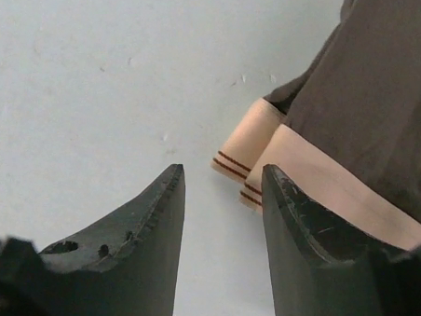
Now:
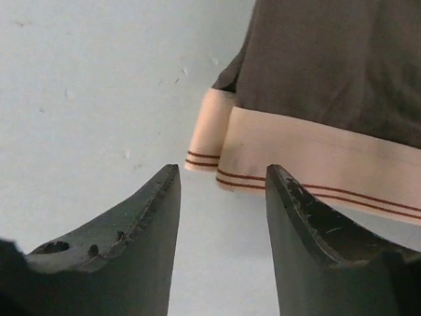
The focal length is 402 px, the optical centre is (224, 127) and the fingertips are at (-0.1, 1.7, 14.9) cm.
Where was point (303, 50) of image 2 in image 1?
[358, 95]
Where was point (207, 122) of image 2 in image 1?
[247, 128]
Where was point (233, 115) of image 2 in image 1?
[278, 131]
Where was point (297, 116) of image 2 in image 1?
[330, 154]
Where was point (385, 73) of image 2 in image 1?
[417, 145]
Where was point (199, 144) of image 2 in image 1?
[233, 147]
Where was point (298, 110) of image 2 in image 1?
[332, 149]
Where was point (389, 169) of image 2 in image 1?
[393, 235]
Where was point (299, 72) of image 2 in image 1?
[344, 114]
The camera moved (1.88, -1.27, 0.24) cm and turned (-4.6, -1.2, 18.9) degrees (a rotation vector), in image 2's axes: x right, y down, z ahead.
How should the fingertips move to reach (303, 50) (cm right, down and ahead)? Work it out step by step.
In image 1: (358, 95)
Lens distortion: small
With the camera's turn undone = (358, 95) rotated by (4.6, 1.2, -18.9) degrees = (346, 18)
Disparity in x = 346 − 303 = 43 px
Pixels from centre = 346 − 224 = 122 px
Depth = (focal length × move right − pixels from centre × move ahead) / disparity = (402 × 1.88 − 122 × 0.24) / 43 = (755.76 − 29.28) / 43 = 726.48 / 43 = 16.9 cm
Right of the camera = (x − centre x) × depth / focal length = (303 − 224) × 16.9 / 402 = 3.3 cm
Down from the camera = (y − centre y) × depth / focal length = (50 − 127) × 16.9 / 402 = -3.2 cm
Offset = (right, down, depth) − fingertips = (3.3, -3.2, 16.9) − (-0.1, 1.7, 14.9) = (3.4, -4.9, 2.0) cm
Would the fingertips close on that exact spot? no
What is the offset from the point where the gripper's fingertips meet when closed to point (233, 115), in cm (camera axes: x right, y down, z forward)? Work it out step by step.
In image 1: (278, 131)
Lens distortion: small
With the camera's turn undone = (278, 131) rotated by (4.6, 1.2, -18.9) degrees = (280, 80)
Disparity in x = 280 − 233 = 47 px
Pixels from centre = 280 − 224 = 56 px
Depth = (focal length × move right − pixels from centre × move ahead) / disparity = (402 × 1.88 − 56 × 0.24) / 47 = (755.76 − 13.44) / 47 = 742.32 / 47 = 15.8 cm
Right of the camera = (x − centre x) × depth / focal length = (233 − 224) × 15.8 / 402 = 0.4 cm
Down from the camera = (y − centre y) × depth / focal length = (115 − 127) × 15.8 / 402 = -0.5 cm
Offset = (right, down, depth) − fingertips = (0.4, -0.5, 15.8) − (-0.1, 1.7, 14.9) = (0.5, -2.2, 0.9) cm
Would the fingertips close on that exact spot? no
